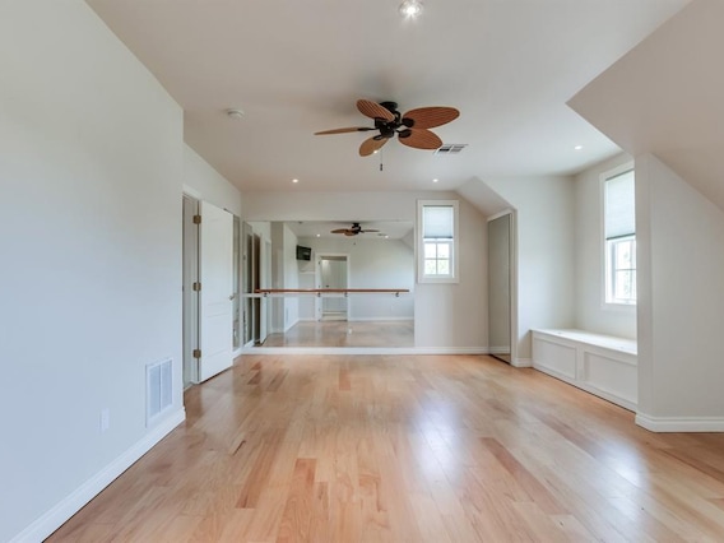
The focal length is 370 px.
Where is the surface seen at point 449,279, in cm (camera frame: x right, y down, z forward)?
(143, 14, 609)

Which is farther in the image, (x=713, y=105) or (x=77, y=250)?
(x=713, y=105)

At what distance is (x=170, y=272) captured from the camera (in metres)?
2.88

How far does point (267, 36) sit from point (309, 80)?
0.53m

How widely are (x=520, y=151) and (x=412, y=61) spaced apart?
7.63ft

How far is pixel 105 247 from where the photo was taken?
2084 millimetres

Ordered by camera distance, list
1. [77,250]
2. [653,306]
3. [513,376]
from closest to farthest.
1. [77,250]
2. [653,306]
3. [513,376]

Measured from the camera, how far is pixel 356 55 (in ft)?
7.95

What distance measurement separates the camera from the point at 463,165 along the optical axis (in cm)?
482

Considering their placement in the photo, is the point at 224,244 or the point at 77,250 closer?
the point at 77,250

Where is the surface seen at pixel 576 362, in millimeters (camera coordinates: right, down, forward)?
(2471, 1054, 4314)

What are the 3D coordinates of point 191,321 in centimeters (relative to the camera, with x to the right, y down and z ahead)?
(-202, 60, 427)

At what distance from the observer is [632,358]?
351 centimetres

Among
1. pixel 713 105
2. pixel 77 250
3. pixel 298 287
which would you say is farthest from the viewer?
pixel 298 287

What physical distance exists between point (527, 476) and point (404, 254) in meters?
7.92

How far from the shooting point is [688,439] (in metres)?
2.87

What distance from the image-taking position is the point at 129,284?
91.2 inches

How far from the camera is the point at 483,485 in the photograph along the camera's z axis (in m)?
2.17

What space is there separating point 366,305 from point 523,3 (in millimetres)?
8321

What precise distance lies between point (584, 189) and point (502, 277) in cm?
160

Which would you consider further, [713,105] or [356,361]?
[356,361]

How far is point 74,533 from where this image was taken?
1.69 metres

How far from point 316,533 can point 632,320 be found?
4179 mm
